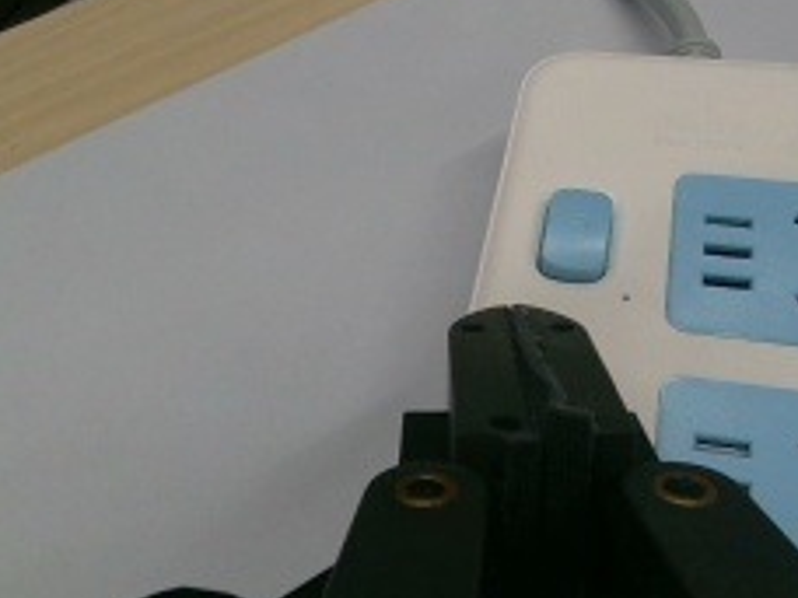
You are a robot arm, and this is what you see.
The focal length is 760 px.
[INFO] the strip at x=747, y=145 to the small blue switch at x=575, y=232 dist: 4 cm
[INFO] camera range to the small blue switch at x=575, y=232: 13 cm
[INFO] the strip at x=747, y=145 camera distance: 14 cm
